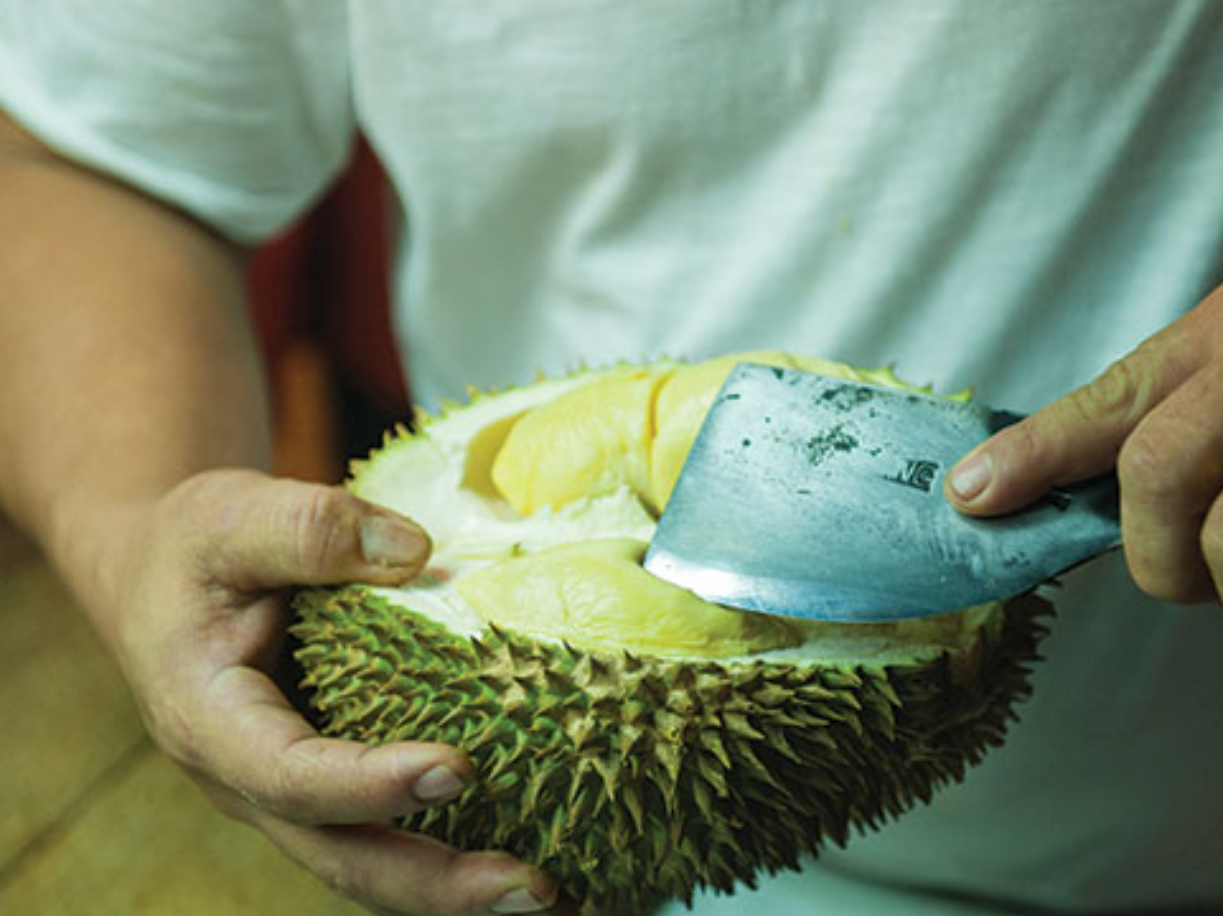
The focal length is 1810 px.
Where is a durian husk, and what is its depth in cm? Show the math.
Pixel: (659, 734)
Edges: (308, 708), (995, 744)
Size in pixels = √((995 − 308)² + (744 − 708)²) = 688 px
Actual size ≈ 18.8 cm
Distance = focal length × actual size / size in pixels = 1810 × 18.8 / 688 = 49.5 cm
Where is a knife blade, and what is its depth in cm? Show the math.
Pixel: (855, 507)
Edges: (677, 487), (1120, 533)
Size in pixels = √((1120 − 677)² + (533 − 487)²) = 445 px
Actual size ≈ 11.6 cm
Distance = focal length × actual size / size in pixels = 1810 × 11.6 / 445 = 47.2 cm
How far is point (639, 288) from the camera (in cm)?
64.9
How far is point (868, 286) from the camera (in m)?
0.615
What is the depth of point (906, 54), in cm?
56.9
